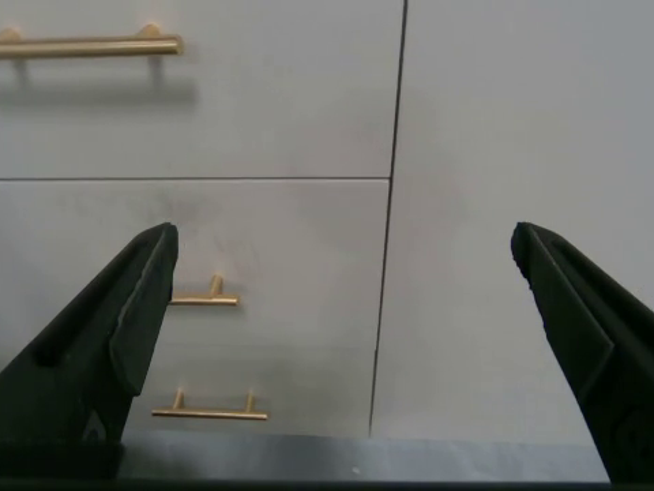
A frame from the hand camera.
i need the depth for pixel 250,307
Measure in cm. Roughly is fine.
It's 43 centimeters away.
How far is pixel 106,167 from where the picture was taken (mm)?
Around 321 millimeters.
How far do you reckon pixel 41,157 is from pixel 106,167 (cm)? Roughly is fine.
5 centimeters or so.
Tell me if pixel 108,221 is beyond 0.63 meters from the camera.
No.
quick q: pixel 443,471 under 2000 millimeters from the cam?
Yes.
